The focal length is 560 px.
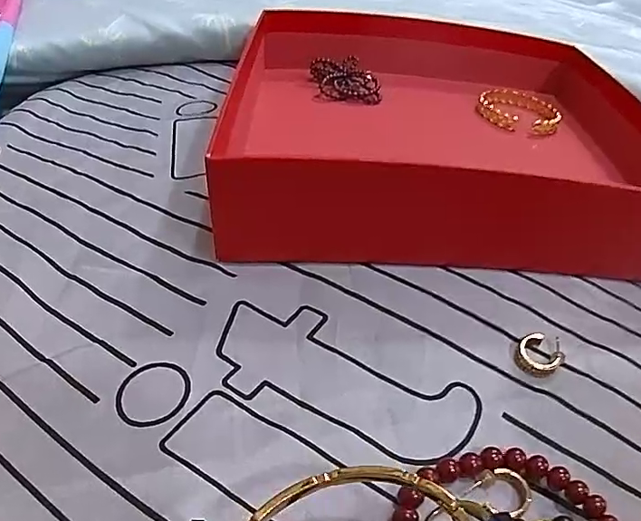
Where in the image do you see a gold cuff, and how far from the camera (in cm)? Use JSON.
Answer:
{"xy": [518, 110], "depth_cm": 38.0}

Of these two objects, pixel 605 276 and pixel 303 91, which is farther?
pixel 303 91

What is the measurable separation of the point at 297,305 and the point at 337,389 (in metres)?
0.042

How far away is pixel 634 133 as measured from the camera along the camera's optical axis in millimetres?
307

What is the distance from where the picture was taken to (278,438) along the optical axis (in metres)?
0.165

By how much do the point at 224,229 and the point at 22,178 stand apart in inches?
6.06

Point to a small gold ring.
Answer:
(538, 348)

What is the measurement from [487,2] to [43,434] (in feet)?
1.846

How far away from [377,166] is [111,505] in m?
0.143

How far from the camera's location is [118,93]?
377 mm

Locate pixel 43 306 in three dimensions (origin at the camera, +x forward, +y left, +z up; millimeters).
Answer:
(207, 113, -14)

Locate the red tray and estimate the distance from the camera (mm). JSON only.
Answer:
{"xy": [473, 219], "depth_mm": 214}

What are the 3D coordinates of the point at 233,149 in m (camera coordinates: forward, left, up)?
(0.256, 0.040, 0.053)

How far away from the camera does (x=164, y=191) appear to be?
0.272 metres

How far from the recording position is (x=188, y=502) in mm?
147

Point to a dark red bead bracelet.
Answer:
(487, 462)

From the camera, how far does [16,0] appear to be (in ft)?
1.474

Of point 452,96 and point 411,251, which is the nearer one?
point 411,251

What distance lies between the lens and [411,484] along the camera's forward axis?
14.9 centimetres

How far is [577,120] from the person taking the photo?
38.0 cm

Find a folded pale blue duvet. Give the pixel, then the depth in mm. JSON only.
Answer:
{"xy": [129, 11], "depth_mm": 413}

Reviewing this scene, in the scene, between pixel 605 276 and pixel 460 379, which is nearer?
pixel 460 379
